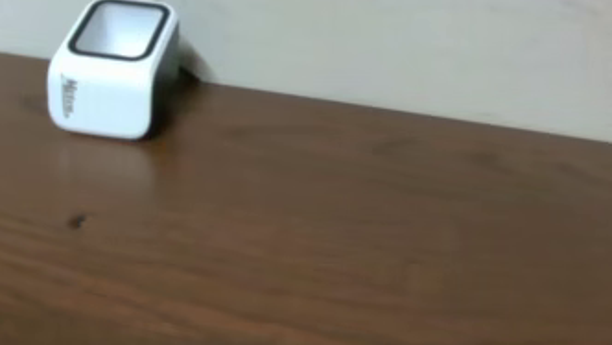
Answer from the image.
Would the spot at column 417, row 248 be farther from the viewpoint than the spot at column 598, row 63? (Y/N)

N

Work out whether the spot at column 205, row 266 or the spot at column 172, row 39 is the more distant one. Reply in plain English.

In terms of distance to the camera, between the spot at column 205, row 266 and the spot at column 172, row 39 the larger belongs to the spot at column 172, row 39.

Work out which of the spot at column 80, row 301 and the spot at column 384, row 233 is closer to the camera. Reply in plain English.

Of the spot at column 80, row 301 and the spot at column 384, row 233, the lower depth value goes to the spot at column 80, row 301.

